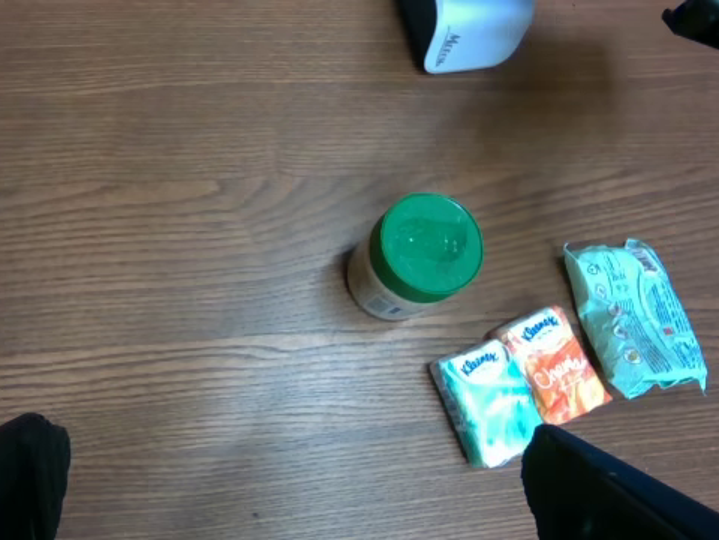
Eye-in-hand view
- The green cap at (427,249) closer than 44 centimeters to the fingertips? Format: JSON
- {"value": true}
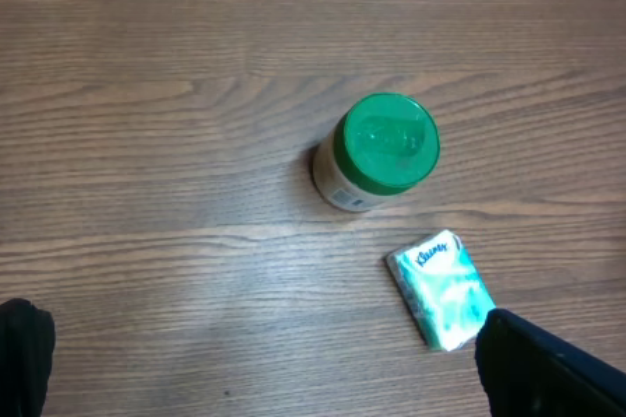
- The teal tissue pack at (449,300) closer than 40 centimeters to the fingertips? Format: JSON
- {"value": true}
